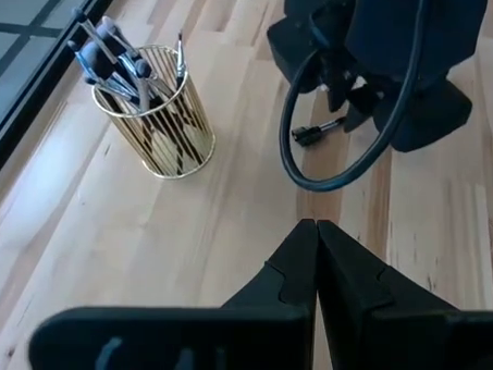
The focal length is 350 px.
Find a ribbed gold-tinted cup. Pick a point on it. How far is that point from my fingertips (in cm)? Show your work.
Where the fingertips would meet: at (321, 239), depth ≈ 11.0 cm
Ribbed gold-tinted cup: at (169, 134), depth ≈ 31.1 cm
Ahead = object depth - fingertip depth = 31.1 - 11.0 = 20.1 cm
Right of the fingertips ≈ -11.6 cm
Down from the fingertips ≈ -5.8 cm
Total distance = √(ahead² + right² + down²) = √(20.1² + (-11.6)² + (-5.8)²) = 23.9 cm
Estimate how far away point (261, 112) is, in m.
0.39
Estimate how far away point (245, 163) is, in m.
0.36
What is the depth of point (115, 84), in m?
0.29
